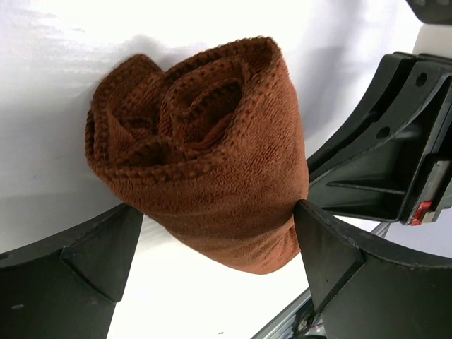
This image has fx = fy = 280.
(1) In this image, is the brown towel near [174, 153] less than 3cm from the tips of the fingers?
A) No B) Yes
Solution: A) No
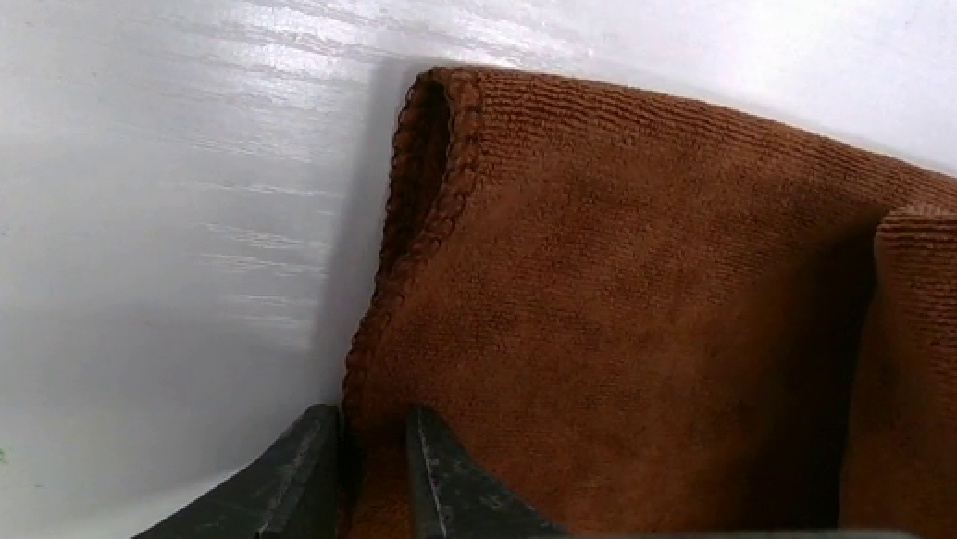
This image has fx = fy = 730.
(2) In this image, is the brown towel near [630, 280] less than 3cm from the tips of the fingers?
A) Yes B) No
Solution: B) No
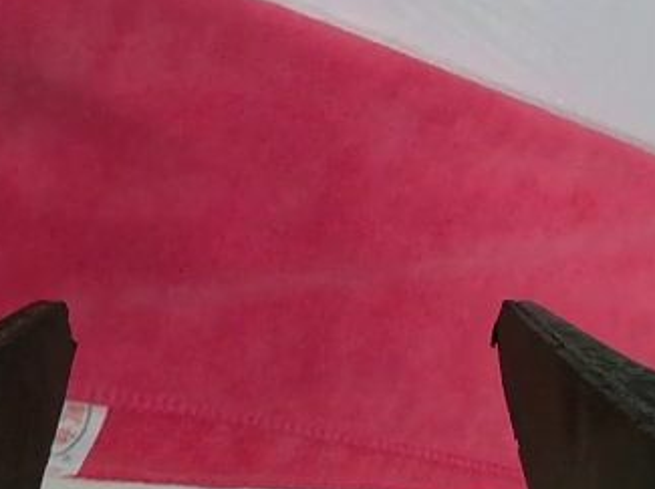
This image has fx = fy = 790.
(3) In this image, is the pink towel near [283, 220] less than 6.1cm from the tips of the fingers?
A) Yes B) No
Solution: B) No
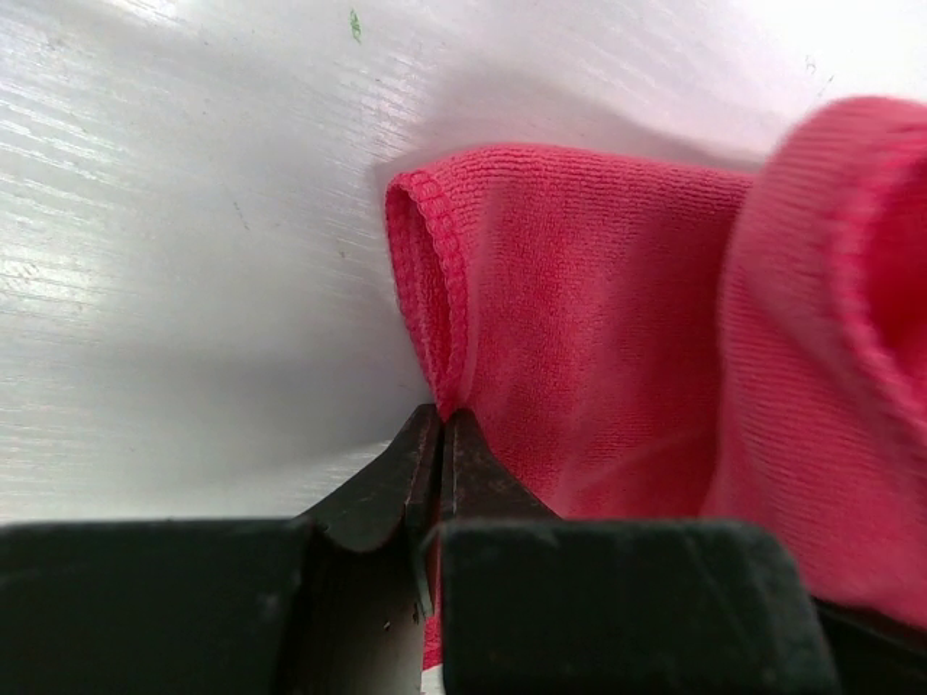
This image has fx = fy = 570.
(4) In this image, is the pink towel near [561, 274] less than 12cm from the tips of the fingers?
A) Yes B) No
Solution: A) Yes
